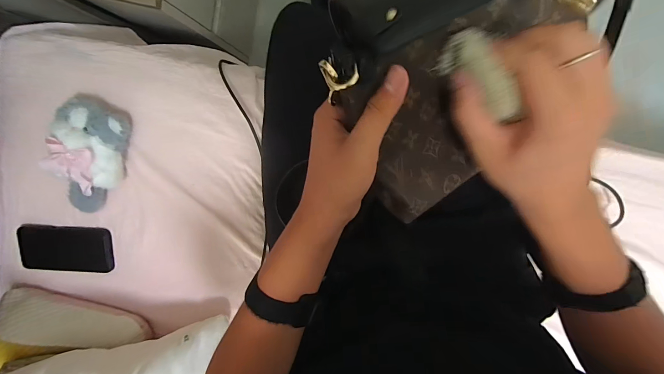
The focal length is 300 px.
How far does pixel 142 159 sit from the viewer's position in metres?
0.489

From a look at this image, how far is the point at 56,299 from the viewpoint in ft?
1.741

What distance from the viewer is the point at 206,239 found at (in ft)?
1.683

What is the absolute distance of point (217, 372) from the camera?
0.294 metres

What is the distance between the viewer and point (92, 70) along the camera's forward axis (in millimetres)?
482

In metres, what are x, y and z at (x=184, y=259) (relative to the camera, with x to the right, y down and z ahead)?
(-0.256, 0.126, 0.516)

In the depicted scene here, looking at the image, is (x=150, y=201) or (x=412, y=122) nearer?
(x=412, y=122)

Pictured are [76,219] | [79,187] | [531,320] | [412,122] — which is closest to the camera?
[412,122]

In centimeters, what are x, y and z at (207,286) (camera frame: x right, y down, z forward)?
(-22.2, 17.7, 53.0)

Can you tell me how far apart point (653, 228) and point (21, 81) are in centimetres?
101.6

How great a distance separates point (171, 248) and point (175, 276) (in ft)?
0.169

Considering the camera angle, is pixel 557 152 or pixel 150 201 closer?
pixel 557 152

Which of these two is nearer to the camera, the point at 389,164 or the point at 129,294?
the point at 389,164

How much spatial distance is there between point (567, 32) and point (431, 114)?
0.320ft

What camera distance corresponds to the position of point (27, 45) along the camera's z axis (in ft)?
1.567

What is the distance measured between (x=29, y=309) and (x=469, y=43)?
0.751 m

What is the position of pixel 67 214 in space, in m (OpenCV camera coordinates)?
(-0.474, 0.049, 0.534)

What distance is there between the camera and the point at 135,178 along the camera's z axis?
49.6 centimetres

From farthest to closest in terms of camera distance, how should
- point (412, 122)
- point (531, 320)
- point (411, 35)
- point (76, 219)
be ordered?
point (76, 219), point (531, 320), point (412, 122), point (411, 35)

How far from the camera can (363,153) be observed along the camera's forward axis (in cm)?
21.2

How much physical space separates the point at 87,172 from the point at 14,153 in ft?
0.625

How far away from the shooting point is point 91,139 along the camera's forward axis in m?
0.443

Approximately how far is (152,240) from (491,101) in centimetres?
53.3
